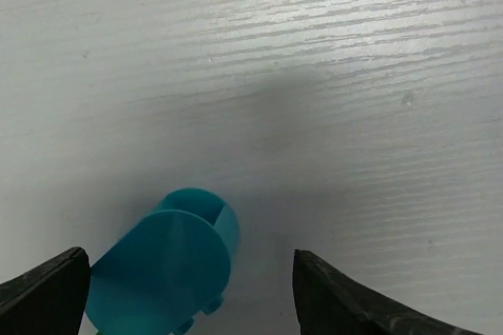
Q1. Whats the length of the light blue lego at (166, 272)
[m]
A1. Around 0.068 m.

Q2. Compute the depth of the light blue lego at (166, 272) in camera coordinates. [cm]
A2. Around 14.6 cm.

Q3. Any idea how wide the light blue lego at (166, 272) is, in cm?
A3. Around 4.1 cm.

